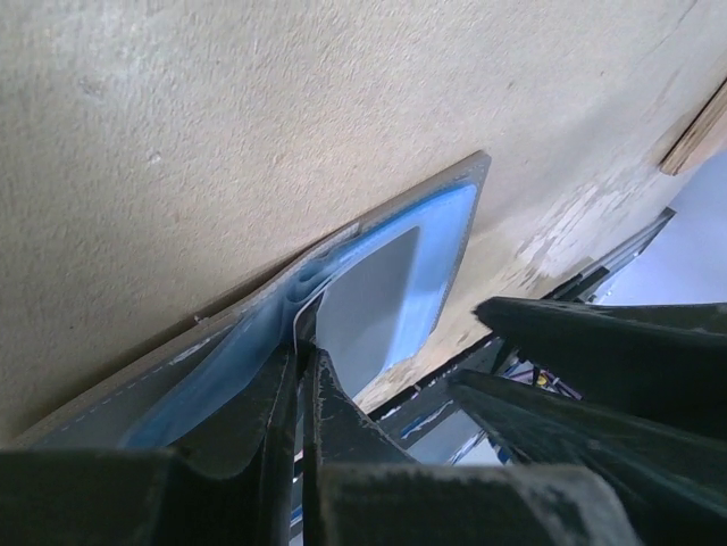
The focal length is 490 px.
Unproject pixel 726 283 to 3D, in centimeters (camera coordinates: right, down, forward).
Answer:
(46.0, 1.4, 64.9)

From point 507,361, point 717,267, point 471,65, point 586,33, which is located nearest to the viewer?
point 471,65

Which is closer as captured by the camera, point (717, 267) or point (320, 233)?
point (320, 233)

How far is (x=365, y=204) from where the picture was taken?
136 millimetres

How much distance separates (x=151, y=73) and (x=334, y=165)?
51 millimetres

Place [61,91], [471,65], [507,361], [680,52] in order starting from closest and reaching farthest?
[61,91] < [471,65] < [680,52] < [507,361]

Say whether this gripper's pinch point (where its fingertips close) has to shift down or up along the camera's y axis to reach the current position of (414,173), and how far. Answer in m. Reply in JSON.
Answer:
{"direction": "up", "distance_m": 0.055}

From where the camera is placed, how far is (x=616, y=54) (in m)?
0.19

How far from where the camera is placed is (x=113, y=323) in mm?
97

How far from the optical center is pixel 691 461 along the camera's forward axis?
0.13 m

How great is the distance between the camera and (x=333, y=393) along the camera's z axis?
10.4cm

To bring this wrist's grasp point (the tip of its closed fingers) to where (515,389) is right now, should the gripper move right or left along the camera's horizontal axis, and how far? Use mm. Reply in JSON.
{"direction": "right", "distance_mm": 66}

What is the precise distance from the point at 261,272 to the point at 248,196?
26 mm

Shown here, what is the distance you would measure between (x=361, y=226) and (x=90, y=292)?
2.90 inches

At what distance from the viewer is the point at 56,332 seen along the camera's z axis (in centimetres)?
8.9

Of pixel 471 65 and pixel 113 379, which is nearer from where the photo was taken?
pixel 113 379

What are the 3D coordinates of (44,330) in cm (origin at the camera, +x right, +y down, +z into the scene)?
(-5.9, 1.1, 8.6)

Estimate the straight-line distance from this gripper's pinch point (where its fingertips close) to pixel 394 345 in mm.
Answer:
69

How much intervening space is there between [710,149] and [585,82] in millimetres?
340

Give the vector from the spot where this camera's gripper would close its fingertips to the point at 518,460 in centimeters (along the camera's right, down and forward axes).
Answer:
(7.2, 3.9, 2.4)

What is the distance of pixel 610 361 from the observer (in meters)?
0.17

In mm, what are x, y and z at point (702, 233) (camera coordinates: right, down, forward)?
(432, -50, 651)

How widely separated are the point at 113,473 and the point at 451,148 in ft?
0.45

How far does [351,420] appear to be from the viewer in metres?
0.09

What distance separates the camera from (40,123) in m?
0.06

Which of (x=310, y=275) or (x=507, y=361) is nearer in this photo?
(x=310, y=275)

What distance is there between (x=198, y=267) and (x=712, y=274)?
0.73 m
